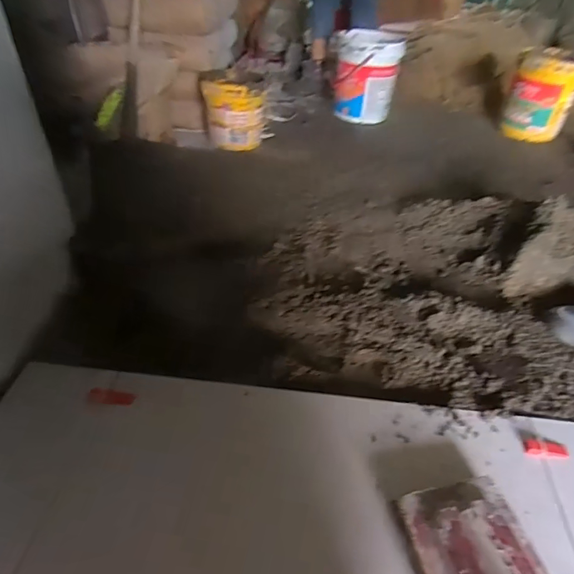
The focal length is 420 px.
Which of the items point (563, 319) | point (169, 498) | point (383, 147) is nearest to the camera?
point (169, 498)

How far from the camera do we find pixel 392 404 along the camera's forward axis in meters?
0.75

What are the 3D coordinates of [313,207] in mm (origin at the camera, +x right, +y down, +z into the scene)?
(86, -249, 1339)

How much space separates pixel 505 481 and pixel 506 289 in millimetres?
531

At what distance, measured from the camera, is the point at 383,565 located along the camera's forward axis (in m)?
0.55

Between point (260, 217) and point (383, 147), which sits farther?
point (383, 147)

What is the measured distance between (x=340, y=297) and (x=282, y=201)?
47.1cm

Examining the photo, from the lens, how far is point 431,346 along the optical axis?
84.9 centimetres

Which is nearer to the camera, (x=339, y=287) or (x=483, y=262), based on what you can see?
(x=339, y=287)

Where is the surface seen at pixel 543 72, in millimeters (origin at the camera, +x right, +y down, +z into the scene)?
(1109, -925, 1820)

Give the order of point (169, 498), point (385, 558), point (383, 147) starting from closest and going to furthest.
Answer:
point (385, 558) → point (169, 498) → point (383, 147)

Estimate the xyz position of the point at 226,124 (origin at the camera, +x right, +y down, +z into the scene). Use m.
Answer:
(-0.225, -0.603, 1.606)

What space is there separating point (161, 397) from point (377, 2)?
2164mm

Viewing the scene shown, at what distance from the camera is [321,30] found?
2149mm

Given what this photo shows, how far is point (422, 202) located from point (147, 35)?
1186 millimetres

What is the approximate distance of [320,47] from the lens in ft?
7.19

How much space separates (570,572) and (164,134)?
5.620ft

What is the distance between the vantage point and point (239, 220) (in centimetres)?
123.6

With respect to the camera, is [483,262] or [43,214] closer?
[43,214]

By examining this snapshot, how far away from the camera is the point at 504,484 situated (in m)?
0.65

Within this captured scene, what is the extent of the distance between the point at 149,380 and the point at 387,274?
668 mm

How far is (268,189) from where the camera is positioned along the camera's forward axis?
4.296ft

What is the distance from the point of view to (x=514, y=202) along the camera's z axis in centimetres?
121.0
